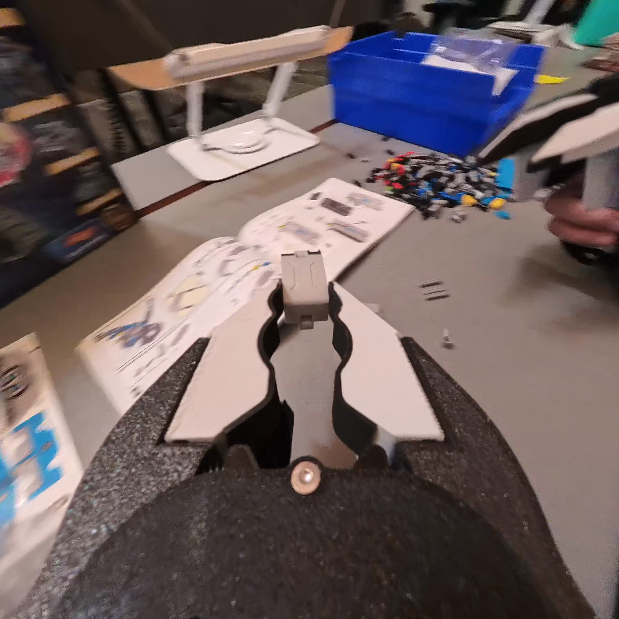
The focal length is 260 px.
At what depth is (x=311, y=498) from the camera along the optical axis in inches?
2.02

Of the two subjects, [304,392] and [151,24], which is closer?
[304,392]

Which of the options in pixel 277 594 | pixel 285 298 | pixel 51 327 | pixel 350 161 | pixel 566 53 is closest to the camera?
pixel 277 594

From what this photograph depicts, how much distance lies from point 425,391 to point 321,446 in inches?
4.92

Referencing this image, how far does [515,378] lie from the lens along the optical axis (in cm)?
20.1

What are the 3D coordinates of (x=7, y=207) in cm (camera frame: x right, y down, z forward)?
(-25.8, -8.8, 22.2)

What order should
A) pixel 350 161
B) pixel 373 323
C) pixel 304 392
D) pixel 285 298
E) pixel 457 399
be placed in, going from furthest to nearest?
1. pixel 350 161
2. pixel 304 392
3. pixel 285 298
4. pixel 373 323
5. pixel 457 399

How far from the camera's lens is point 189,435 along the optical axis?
63 mm

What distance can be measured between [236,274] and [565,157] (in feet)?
0.779

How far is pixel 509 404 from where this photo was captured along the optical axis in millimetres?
189

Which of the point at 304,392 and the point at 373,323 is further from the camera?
the point at 304,392

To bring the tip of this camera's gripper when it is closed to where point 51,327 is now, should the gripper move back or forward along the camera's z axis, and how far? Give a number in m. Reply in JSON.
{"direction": "forward", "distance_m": 0.085}

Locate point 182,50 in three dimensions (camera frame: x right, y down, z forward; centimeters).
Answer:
(-13.0, -26.5, 26.6)

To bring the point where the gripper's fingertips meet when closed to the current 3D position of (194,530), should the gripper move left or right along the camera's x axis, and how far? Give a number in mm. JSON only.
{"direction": "left", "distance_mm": 20}

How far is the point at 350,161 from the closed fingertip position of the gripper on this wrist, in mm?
354

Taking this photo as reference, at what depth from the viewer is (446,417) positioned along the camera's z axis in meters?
0.067

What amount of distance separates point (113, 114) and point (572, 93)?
1.804 m

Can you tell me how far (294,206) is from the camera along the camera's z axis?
33.0 centimetres

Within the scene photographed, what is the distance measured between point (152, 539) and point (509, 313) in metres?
0.286

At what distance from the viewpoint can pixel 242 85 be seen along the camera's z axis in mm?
2868

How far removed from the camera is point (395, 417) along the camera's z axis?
6.7 cm

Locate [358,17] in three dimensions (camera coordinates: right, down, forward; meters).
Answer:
(0.068, -0.409, 0.363)

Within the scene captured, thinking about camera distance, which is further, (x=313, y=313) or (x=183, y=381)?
(x=313, y=313)

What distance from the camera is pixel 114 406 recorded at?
7.63 inches

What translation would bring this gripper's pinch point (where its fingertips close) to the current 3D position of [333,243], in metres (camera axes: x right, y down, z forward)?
(0.026, -0.057, 0.128)

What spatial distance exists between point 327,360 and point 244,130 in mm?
472

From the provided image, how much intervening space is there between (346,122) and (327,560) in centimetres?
61.7
